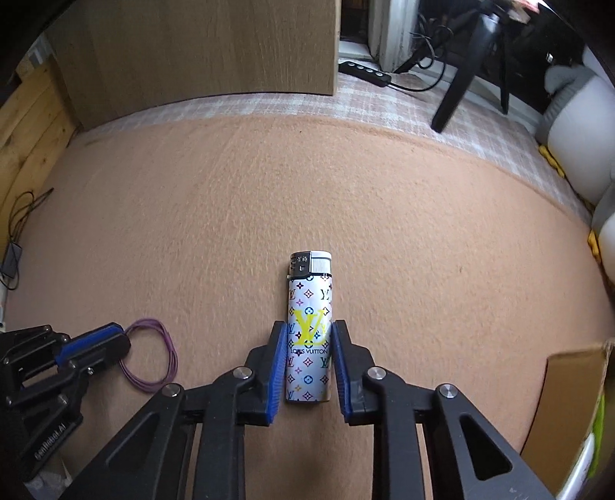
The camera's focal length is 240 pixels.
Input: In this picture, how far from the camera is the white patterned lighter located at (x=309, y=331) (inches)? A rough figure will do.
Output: About 4 in.
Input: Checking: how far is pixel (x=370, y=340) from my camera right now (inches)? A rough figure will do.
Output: About 5 in.
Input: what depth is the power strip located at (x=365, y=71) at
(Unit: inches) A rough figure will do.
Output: About 8 in.
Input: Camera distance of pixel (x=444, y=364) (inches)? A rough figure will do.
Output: About 5 in.
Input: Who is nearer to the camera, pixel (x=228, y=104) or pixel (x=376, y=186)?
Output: Pixel (x=376, y=186).
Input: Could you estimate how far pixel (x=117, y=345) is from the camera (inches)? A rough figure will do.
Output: About 4 in.
